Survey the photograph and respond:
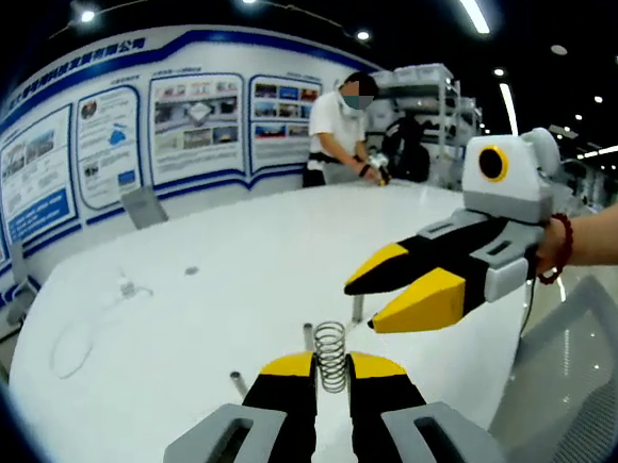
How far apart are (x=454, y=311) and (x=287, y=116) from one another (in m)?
2.640

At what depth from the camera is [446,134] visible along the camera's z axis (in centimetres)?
190.4

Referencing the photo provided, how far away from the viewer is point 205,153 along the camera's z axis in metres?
1.926

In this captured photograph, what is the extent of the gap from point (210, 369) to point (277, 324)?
128 millimetres

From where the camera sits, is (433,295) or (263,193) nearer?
(433,295)

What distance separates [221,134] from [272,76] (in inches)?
34.89

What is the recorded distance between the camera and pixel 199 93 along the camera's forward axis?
5.497 ft

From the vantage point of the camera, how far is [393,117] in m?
2.349

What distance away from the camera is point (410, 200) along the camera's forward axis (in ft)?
3.512

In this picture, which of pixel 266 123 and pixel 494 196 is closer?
pixel 494 196

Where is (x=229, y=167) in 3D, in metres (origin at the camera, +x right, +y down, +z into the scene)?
(-0.806, -0.650, 2.129)

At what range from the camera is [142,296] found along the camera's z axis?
1.253 ft

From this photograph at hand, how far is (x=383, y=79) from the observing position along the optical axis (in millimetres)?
2173

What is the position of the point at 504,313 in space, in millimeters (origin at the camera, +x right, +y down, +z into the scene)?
(354, 145, 276)

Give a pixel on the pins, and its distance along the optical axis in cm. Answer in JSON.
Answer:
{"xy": [308, 334], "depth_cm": 24.2}

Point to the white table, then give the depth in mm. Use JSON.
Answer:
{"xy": [173, 294], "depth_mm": 396}

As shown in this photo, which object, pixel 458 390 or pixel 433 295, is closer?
pixel 433 295

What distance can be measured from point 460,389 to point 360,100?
1570 millimetres

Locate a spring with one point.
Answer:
(330, 353)

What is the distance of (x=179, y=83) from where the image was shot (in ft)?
4.967
